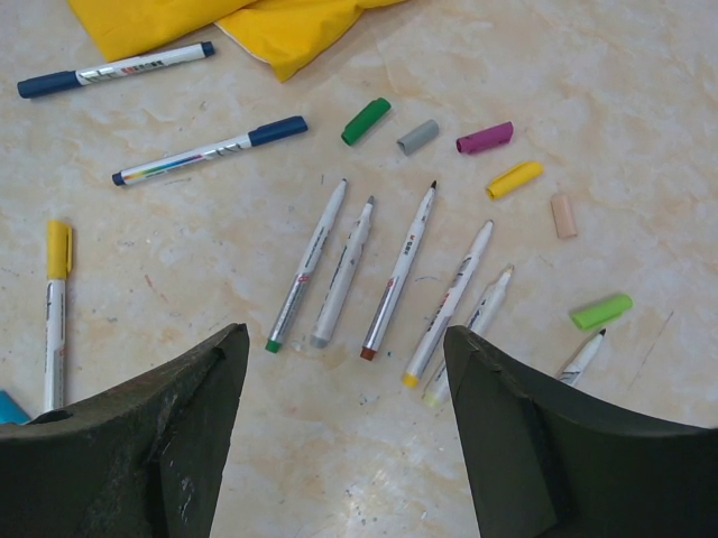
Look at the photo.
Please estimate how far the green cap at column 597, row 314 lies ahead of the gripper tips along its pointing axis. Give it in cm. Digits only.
9.0
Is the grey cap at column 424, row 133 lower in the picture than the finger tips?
nope
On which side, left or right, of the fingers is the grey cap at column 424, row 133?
right
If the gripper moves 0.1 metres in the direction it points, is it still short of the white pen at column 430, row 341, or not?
nope
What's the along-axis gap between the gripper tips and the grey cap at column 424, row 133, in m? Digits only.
0.201
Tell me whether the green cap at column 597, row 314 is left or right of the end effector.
right
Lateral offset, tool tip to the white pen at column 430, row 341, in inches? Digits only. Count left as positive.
-2.0
